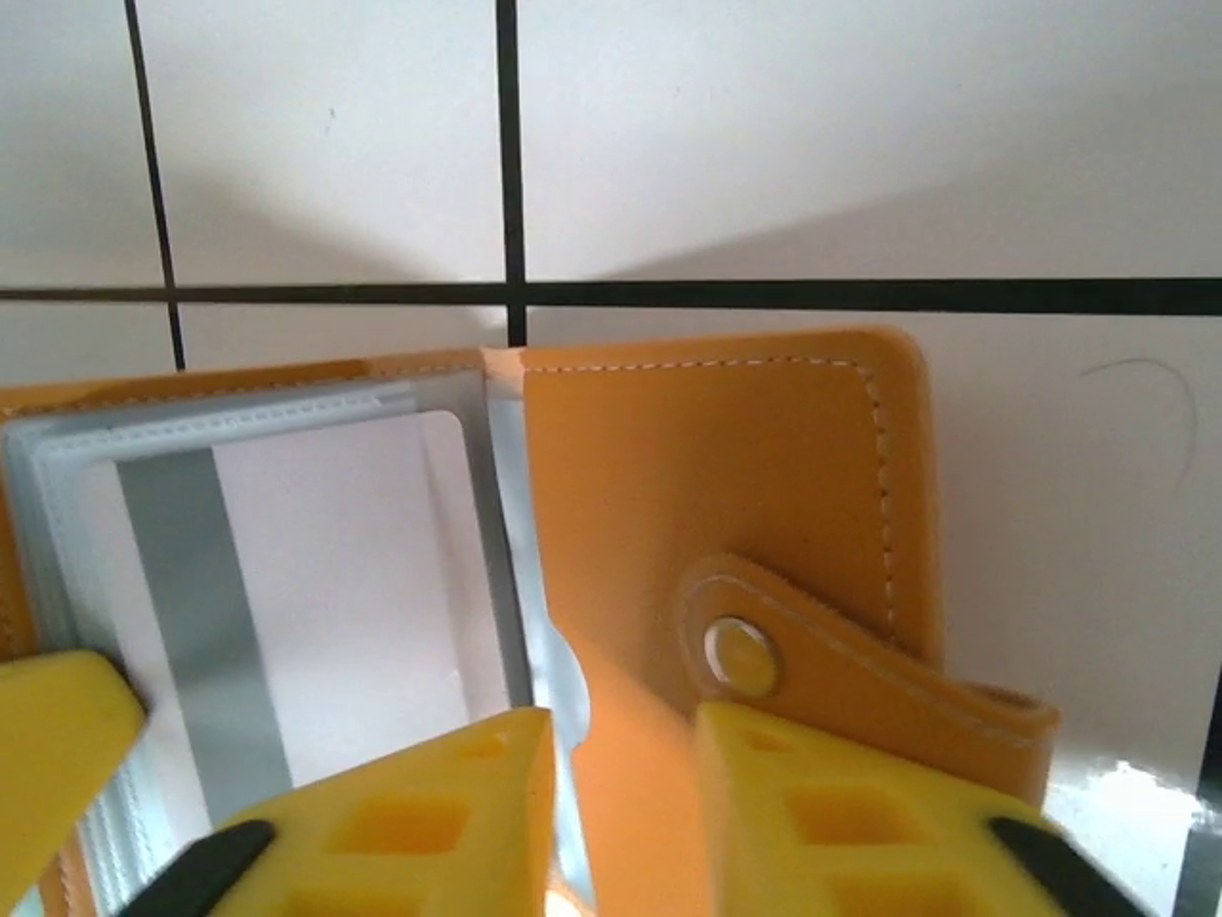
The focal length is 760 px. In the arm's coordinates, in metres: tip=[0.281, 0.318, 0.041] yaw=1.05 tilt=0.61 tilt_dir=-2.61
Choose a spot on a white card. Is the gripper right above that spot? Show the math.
White card: at (325, 612)
Spot straight below the gripper: (657, 717)
Gap right in the image ≈ -0.052 m
Gap up in the image ≈ 0.009 m
Image right, in the arm's axes = (cos(yaw), sin(yaw)) = (cos(1.05), sin(1.05)) = (0.498, 0.867)
Image up, in the arm's axes = (-sin(yaw), cos(yaw)) = (-0.867, 0.498)
Move = gap right * image right + gap up * image up = -0.052 * (0.498, 0.867) + 0.009 * (-0.867, 0.498) = (-0.034, -0.041) m
Target = tip + move = (0.281, 0.318) + (-0.034, -0.041) = (0.247, 0.277) m
Length of the move = sqrt((-0.034)^2 + (-0.041)^2) = 0.053 m
Lined up (within 0.02 m)? 0.053 >= 0.02, so no
